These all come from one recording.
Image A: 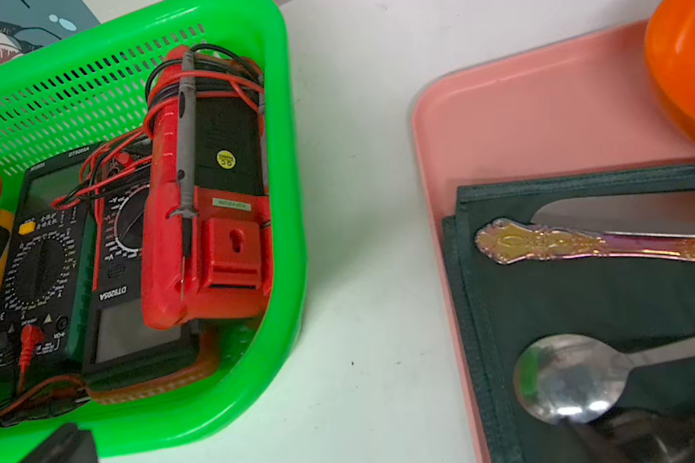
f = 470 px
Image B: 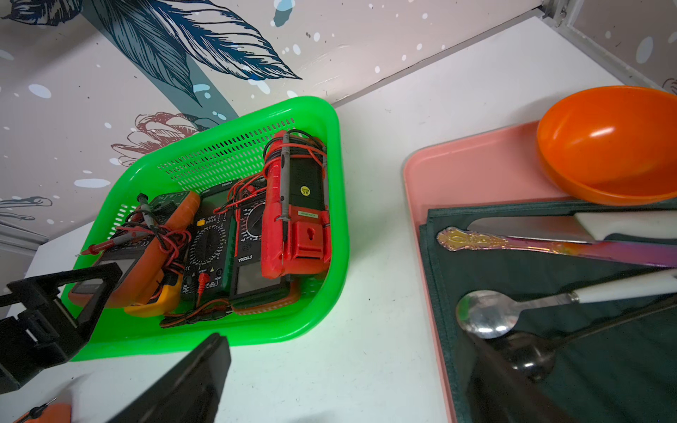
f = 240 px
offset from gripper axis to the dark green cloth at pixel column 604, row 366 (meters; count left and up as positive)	-0.203, -0.096
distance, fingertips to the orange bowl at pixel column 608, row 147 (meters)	0.307
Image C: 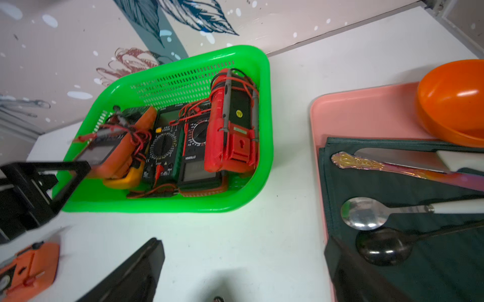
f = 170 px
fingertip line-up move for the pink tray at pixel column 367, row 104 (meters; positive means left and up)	-0.210, 0.023
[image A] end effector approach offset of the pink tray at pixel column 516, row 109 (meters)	0.242
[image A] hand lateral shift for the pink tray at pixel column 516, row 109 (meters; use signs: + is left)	-0.131
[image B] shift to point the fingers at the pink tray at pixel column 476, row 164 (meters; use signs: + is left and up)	-0.166, 0.003
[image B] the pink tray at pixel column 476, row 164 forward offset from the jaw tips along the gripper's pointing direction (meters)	0.225
